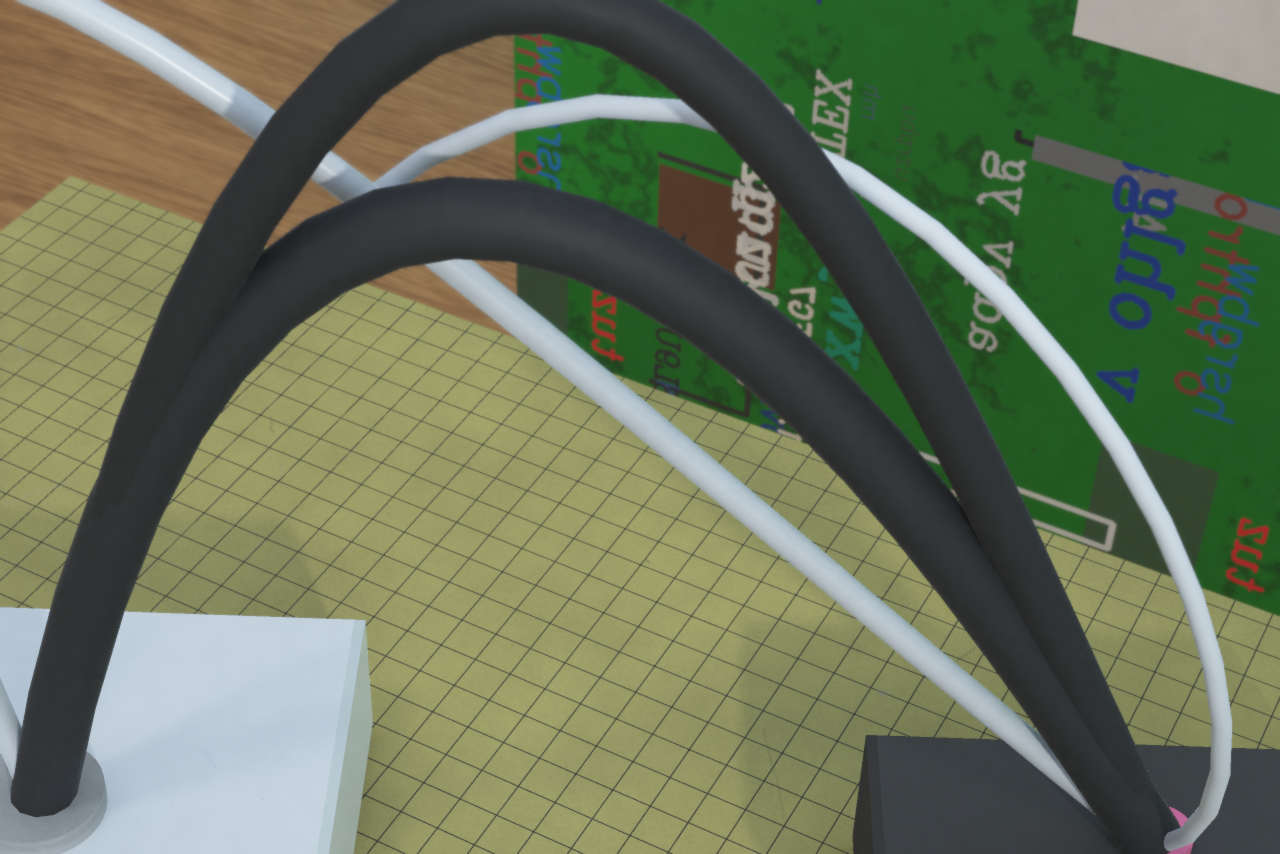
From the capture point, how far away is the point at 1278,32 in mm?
767

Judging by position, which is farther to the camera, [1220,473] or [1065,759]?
[1220,473]

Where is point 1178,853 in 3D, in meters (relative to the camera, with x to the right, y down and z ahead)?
(0.103, 0.081, 0.447)

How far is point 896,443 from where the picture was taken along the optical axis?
0.376 metres

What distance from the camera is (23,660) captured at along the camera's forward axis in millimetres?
483

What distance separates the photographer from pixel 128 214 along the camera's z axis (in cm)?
66.2

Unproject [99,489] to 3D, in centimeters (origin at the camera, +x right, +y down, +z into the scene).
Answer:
(-8.9, 1.0, 38.6)

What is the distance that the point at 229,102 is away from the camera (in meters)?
0.356

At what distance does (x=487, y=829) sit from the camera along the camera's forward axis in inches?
19.64

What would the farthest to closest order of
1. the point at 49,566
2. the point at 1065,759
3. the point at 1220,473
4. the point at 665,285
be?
1. the point at 1220,473
2. the point at 49,566
3. the point at 1065,759
4. the point at 665,285

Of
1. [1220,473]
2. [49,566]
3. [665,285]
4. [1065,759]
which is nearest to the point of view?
[665,285]

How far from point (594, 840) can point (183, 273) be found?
0.629 feet

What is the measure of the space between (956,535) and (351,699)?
15.0 centimetres

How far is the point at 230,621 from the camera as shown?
0.493 meters

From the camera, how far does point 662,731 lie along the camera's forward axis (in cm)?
52.1

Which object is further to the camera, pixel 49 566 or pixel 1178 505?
pixel 1178 505

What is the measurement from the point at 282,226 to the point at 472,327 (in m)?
1.144

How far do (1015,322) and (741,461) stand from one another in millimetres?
245

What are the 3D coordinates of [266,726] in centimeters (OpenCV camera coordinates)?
(-7.5, 6.0, 47.1)

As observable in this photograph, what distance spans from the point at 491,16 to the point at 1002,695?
26.7 cm

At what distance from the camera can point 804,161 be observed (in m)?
0.333

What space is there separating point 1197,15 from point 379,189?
49.5cm

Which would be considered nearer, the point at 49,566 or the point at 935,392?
the point at 935,392
